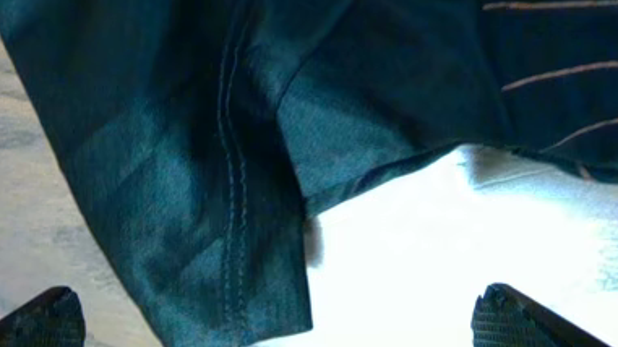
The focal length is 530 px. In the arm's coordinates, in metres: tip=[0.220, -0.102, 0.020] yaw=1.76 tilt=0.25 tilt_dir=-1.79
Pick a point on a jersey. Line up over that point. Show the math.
Jersey: pixel (227, 159)
Where the gripper would land: (285, 283)
Offset right in the picture: about -0.011 m
Offset up in the picture: about 0.026 m
Picture right, in the arm's axes = (cos(yaw), sin(yaw)) = (cos(1.76), sin(1.76)) = (-0.188, 0.982)
Picture up, in the arm's axes = (-sin(yaw), cos(yaw)) = (-0.982, -0.188)
Move = offset right * picture right + offset up * picture up = -0.011 * (-0.188, 0.982) + 0.026 * (-0.982, -0.188) = (-0.023, -0.016) m
New position = tip + move = (0.220, -0.102) + (-0.023, -0.016) = (0.197, -0.118) m
Distance to move = sqrt((-0.023)^2 + (-0.016)^2) = 0.028 m
Lined up to begin with (within 0.02 m)? 0.028 >= 0.02, so no
